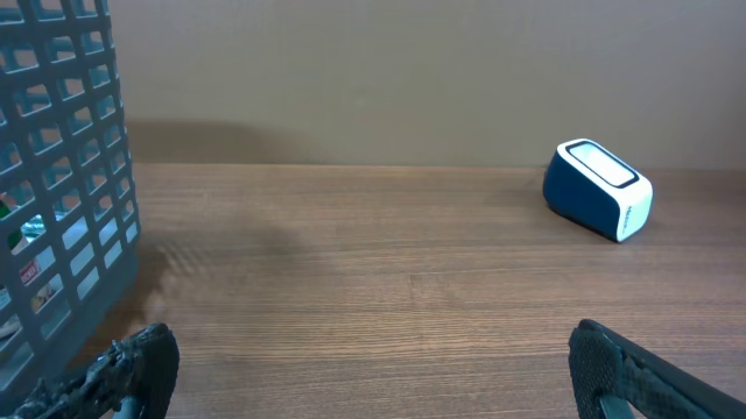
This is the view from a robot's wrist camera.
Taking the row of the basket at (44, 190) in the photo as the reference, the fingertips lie below it.
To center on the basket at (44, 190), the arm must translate left.
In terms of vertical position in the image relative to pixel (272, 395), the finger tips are further up.
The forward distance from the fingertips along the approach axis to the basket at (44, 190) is 133 mm.
